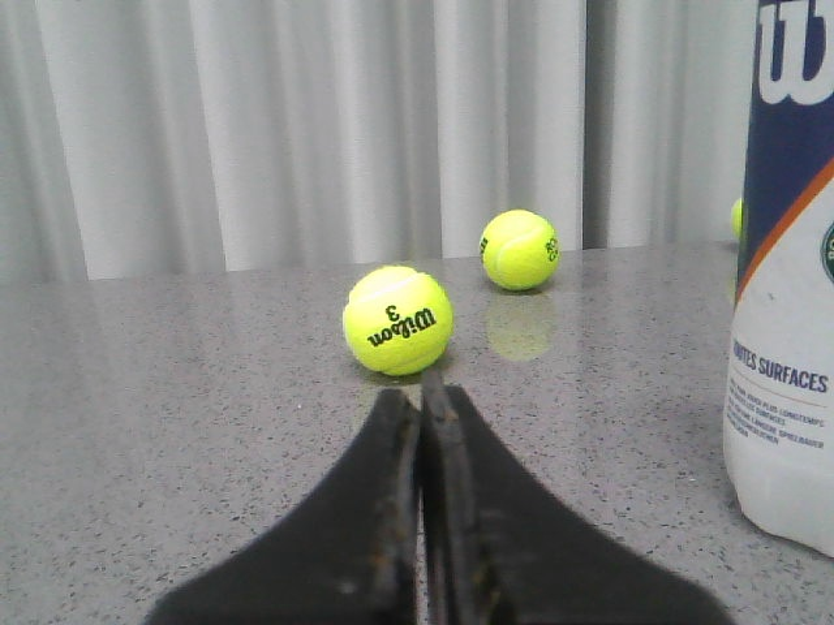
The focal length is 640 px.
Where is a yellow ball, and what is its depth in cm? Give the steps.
Pixel: (398, 315)
Endpoints: (347, 302), (447, 340)
Size in pixels = sqrt((447 - 347)^2 + (340 - 302)^2) = 107 px
Actual size ≈ 6.5 cm
Distance = focal length * actual size / size in pixels = 640 * 6.5 / 107 = 38.9 cm
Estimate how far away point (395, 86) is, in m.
0.644
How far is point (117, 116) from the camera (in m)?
0.640
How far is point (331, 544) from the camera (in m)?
0.068
